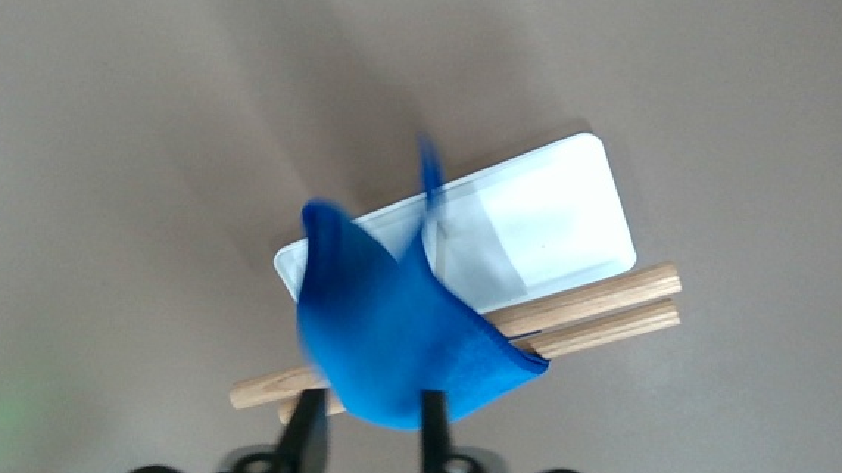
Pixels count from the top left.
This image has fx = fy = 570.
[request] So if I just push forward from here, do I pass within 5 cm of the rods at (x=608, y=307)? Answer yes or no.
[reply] No.
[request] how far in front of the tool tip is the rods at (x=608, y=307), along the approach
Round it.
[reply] 0.11 m.
